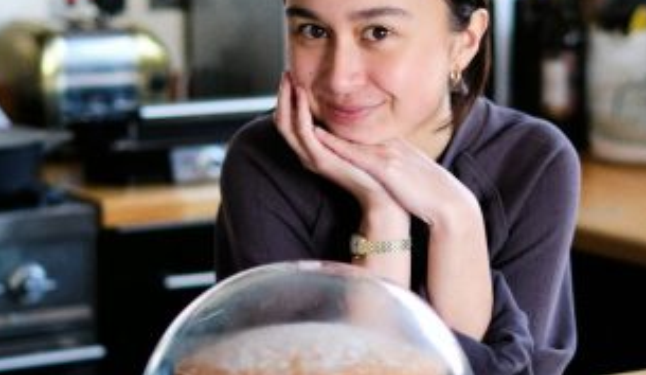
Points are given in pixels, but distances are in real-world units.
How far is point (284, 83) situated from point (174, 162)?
5.20 feet

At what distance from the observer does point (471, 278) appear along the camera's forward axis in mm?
1885

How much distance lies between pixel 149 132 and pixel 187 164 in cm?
8

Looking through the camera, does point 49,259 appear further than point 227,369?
Yes

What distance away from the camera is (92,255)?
3.32 metres

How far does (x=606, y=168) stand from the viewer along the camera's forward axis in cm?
381

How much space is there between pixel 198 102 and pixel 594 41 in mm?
758

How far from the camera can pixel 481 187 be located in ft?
6.75

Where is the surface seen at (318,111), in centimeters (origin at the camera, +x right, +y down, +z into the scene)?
(0, -7, 192)

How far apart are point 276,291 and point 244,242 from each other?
554 mm

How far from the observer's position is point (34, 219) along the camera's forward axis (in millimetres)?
3248

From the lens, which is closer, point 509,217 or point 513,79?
point 509,217

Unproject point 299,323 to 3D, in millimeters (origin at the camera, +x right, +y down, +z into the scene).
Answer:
(-16, 93, 1439)

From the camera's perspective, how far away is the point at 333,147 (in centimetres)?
190

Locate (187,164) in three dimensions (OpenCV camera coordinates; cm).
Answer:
(-23, -4, 351)

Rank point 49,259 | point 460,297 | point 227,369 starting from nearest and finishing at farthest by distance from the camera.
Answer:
point 227,369, point 460,297, point 49,259

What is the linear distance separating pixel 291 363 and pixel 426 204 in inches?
19.9

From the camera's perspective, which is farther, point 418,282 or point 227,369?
point 418,282

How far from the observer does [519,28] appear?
3.95 metres

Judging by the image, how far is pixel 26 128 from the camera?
368 cm

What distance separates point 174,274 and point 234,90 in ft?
2.59

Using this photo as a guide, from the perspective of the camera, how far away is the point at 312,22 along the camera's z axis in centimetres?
187

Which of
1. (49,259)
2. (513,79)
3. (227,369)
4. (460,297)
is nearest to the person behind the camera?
(227,369)
